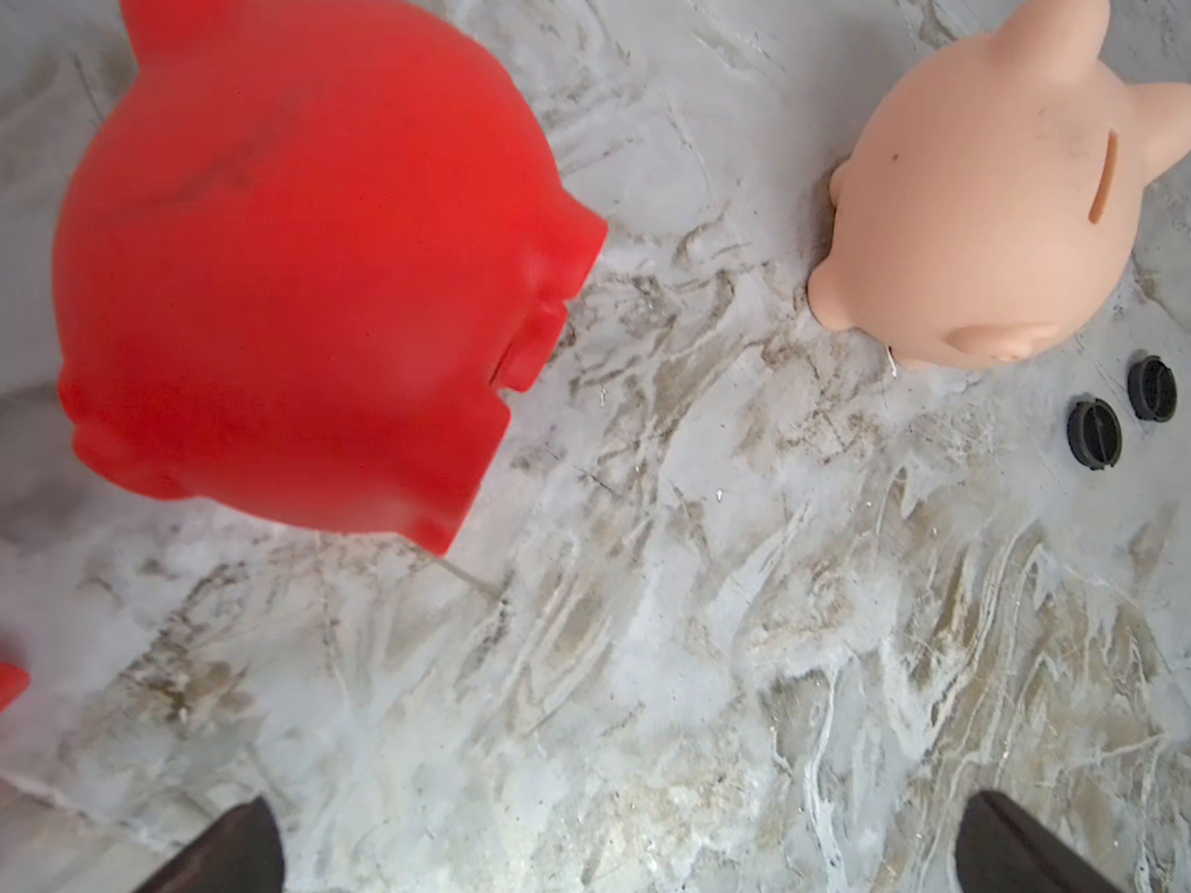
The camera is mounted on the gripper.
<question>Not the length, the width: how wide is the peach-pink piggy bank at (1006, 157)?
(A) 21.2 cm (B) 97.1 cm (C) 45.3 cm (D) 9.9 cm</question>
<answer>(D) 9.9 cm</answer>
<question>the depth at the peach-pink piggy bank at (1006, 157)?
(A) 22.4 cm (B) 11.3 cm</question>
<answer>(A) 22.4 cm</answer>
